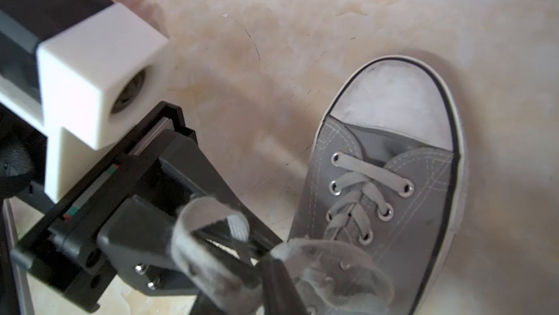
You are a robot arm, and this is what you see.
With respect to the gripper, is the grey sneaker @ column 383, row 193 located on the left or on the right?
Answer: Pretty sure it's right.
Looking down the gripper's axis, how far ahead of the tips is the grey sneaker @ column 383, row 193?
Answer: 0.057 m forward.
